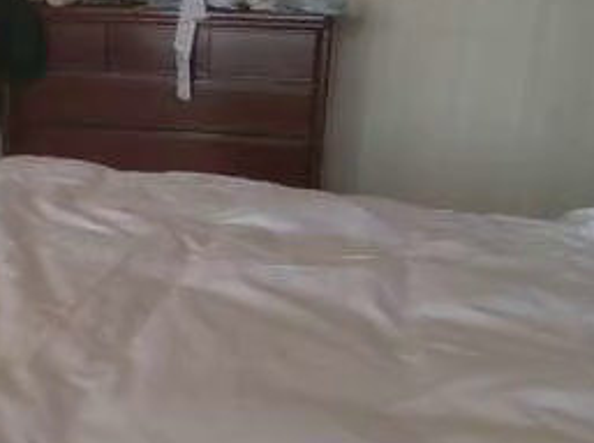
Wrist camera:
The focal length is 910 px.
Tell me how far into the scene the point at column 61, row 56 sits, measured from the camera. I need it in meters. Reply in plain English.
The estimated depth of the point at column 61, row 56 from the camera is 3.179 meters.

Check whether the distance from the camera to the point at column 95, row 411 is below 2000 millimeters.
Yes

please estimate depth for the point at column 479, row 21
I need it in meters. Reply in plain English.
The distance between the lens and the point at column 479, row 21 is 3.521 meters.

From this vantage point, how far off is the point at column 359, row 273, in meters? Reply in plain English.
Measured from the camera, the point at column 359, row 273 is 1.214 meters away.

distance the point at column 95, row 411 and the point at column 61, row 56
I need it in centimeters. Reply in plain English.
The distance of the point at column 95, row 411 from the point at column 61, row 56 is about 261.8 centimeters.

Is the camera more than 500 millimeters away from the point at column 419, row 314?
Yes

